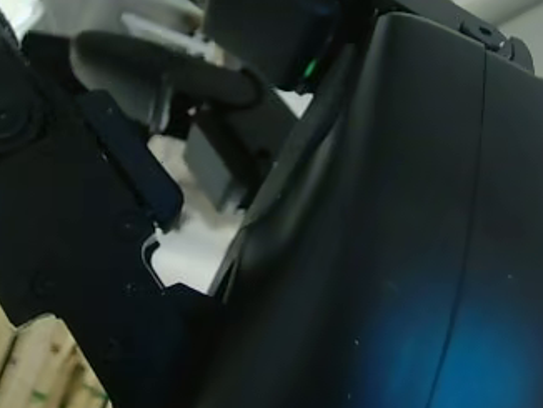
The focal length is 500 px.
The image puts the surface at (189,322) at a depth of 7.2 cm.
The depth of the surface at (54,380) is 300.3 cm.
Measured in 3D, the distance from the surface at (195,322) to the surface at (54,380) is 334.5 cm.
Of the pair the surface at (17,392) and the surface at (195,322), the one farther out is the surface at (17,392).
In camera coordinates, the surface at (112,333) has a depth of 7.1 cm.
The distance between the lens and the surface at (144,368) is 7.0 cm.
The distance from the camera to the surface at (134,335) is 7.1 cm.
